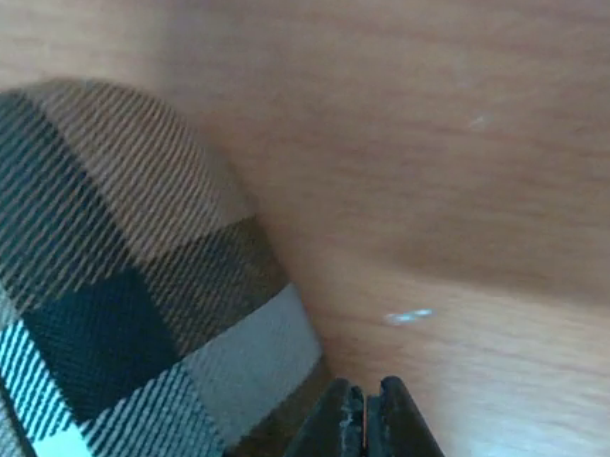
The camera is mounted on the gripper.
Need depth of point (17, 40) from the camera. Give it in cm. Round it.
15 cm
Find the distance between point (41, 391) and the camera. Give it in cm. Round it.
9 cm
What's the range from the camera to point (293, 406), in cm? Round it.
11 cm
